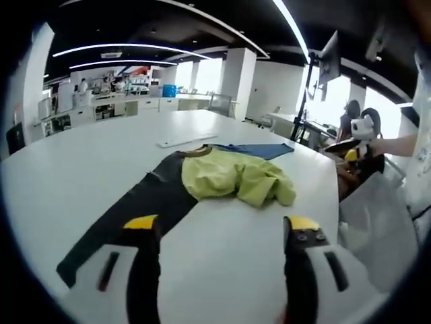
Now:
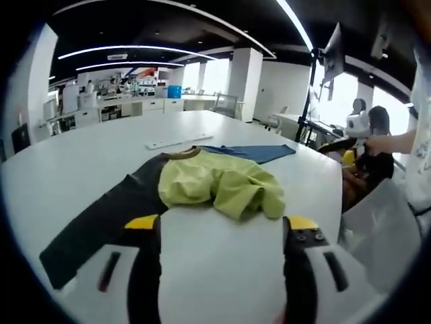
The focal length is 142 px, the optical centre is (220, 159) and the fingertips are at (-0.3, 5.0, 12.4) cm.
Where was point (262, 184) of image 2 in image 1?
[276, 176]
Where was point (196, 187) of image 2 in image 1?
[223, 180]
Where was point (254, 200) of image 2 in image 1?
[271, 190]
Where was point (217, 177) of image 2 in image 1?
[239, 171]
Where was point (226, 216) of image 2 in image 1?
[249, 205]
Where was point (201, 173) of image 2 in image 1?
[219, 169]
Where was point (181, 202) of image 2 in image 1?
[210, 194]
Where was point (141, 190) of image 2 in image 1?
[165, 187]
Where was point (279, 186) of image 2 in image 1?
[288, 179]
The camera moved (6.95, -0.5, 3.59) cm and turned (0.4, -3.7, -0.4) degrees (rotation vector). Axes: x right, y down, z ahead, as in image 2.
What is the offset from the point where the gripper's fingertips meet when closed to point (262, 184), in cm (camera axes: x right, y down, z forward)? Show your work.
Same point in image 1: (276, 176)
Lens distortion: too large to triangulate
Estimated depth ≈ 27.2 cm
Right of the camera ≈ 8.3 cm
Down from the camera ≈ 5.1 cm
From the fingertips = (right, down, depth) - fingertips = (8.3, 5.1, 27.2) - (-0.3, 5.0, 12.4) = (8.6, 0.1, 14.8) cm
Between the fingers? no
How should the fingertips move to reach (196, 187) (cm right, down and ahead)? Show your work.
Same point in image 1: (223, 180)
Lens distortion: small
Without the rotation = (223, 180) rotated by (-0.4, 3.7, 0.4) degrees = (232, 181)
Disparity in x = 232 - 196 = 36 px
Pixels from centre = 232 - 220 = 12 px
Depth = (focal length · move right - pixels from centre · move ahead) / disparity = (142 · 6.95 - 12 · 3.59) / 36 = (986.9 - 43.08) / 36 = 943.82 / 36 = 26.2 cm
Right of the camera ≈ -4.5 cm
Down from the camera ≈ 5.3 cm
From the fingertips = (right, down, depth) - fingertips = (-4.5, 5.3, 26.2) - (-0.3, 5.0, 12.4) = (-4.2, 0.3, 13.8) cm
Between the fingers? no
